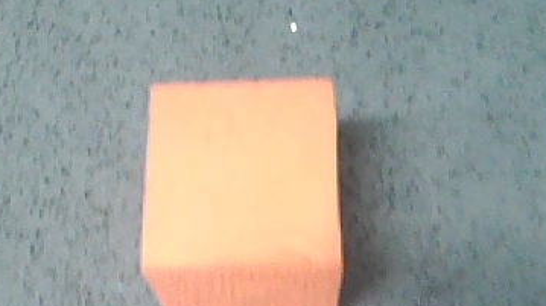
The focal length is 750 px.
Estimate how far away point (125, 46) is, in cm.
32.6
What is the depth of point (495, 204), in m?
0.28
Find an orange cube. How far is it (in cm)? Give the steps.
Pixel: (241, 223)
Opposite edges: (145, 202), (338, 198)
Apparent size = √((338 − 145)² + (202 − 198)²) = 193 px
Physical size ≈ 5.9 cm
Distance from the camera = focal length × physical size ÷ apparent size = 750 × 5.9 ÷ 193 = 22.9 cm
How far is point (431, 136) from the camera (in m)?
0.30
